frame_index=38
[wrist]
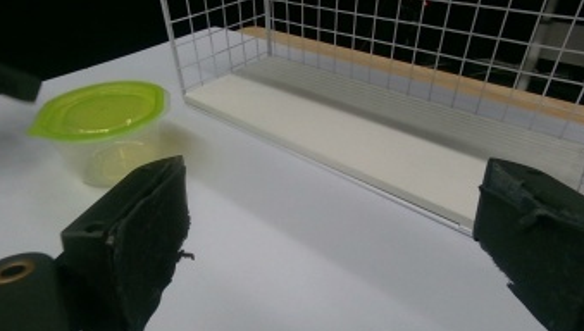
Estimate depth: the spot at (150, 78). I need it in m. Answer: 0.516 m
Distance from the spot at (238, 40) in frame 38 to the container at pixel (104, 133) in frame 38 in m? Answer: 0.388 m
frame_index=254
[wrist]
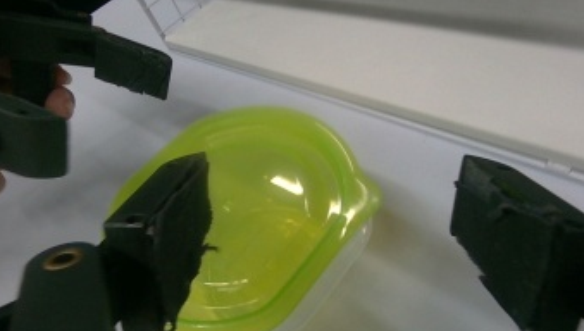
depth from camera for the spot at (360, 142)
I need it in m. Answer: 0.229 m
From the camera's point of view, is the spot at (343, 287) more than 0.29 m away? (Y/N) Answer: N
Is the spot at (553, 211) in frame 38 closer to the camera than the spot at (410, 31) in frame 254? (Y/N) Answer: Y
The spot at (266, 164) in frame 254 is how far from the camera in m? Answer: 0.169 m
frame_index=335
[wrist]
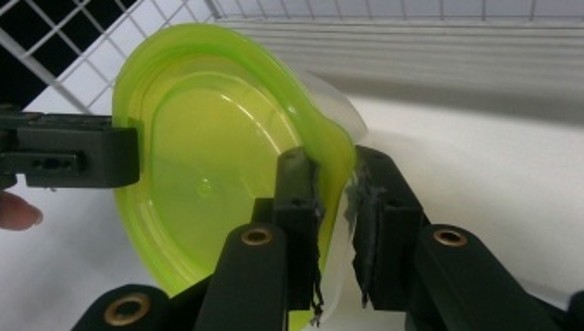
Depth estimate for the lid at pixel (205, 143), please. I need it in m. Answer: 0.138 m
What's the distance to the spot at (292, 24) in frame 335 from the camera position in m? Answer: 0.305 m
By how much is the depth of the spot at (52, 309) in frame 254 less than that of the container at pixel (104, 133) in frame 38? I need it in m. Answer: 0.234 m
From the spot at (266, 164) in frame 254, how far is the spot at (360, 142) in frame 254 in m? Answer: 0.082 m
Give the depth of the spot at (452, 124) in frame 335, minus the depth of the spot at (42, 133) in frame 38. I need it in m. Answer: -0.093 m
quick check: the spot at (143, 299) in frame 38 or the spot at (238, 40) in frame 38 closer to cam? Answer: the spot at (143, 299) in frame 38
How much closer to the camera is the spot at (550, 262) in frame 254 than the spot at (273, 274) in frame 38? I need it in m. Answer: 0.185 m
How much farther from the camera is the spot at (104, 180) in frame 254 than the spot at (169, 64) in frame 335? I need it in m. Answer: 0.135 m
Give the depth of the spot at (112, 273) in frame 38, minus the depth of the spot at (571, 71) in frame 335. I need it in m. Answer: -0.121 m
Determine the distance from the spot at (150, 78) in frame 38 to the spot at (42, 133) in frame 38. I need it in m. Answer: 0.249 m
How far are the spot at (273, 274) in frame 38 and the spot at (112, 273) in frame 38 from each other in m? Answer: 0.196 m
